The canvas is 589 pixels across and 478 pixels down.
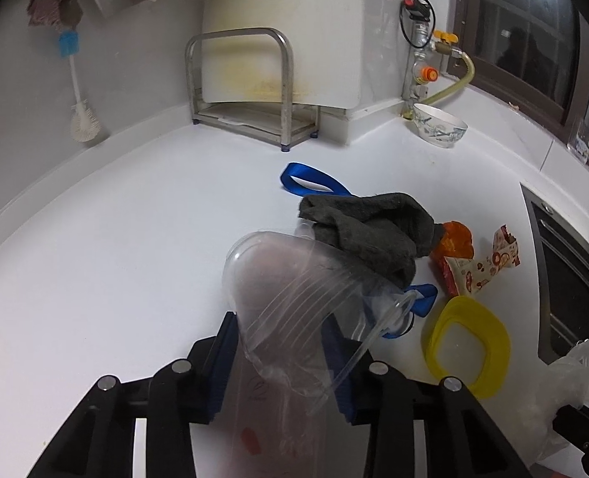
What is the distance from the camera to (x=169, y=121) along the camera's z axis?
14.82 inches

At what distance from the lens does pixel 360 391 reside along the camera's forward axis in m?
0.07

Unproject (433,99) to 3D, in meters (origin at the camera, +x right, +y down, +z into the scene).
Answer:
(0.316, -0.318, 0.451)

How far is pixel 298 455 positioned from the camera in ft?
0.33

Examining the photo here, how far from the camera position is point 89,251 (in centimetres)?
19.1

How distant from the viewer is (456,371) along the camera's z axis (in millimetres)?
137

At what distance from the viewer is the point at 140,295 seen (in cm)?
16.6

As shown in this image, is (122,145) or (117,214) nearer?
(117,214)

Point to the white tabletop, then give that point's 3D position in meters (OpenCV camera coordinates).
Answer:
(113, 267), at (-0.157, 0.022, 0.182)

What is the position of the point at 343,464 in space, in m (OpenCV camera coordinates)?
(0.030, 0.123, 0.098)

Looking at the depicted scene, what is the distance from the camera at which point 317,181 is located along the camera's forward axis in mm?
242

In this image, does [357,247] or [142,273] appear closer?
[357,247]

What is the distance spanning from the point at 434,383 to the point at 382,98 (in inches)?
19.09

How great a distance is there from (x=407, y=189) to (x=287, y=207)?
6.14 inches

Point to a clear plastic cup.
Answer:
[305, 292]

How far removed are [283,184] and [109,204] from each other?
20.7 centimetres

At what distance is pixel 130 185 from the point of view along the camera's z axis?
0.27 m

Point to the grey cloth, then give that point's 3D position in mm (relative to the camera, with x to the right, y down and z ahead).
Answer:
(368,229), at (45, -6, 152)

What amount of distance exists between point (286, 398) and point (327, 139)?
1.155 ft

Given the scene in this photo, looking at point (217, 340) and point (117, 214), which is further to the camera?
point (117, 214)

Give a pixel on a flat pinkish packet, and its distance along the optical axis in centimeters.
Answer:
[276, 438], 10.8 centimeters
